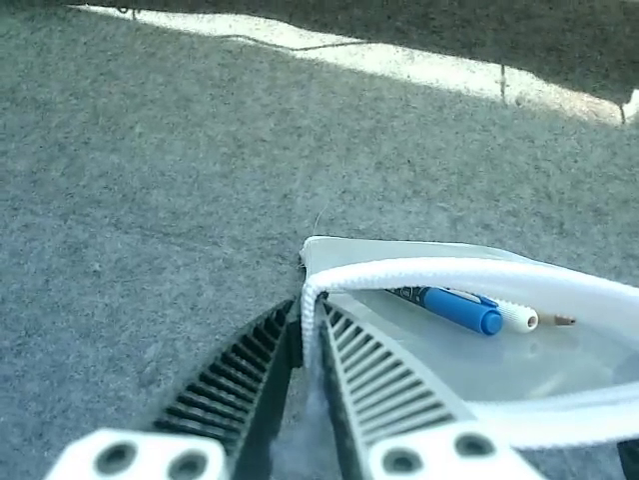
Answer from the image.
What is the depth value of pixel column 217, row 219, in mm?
322
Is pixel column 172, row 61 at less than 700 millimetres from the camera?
Yep.
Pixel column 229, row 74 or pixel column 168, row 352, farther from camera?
pixel column 229, row 74
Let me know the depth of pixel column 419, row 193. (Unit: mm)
331
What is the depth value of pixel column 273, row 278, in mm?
310
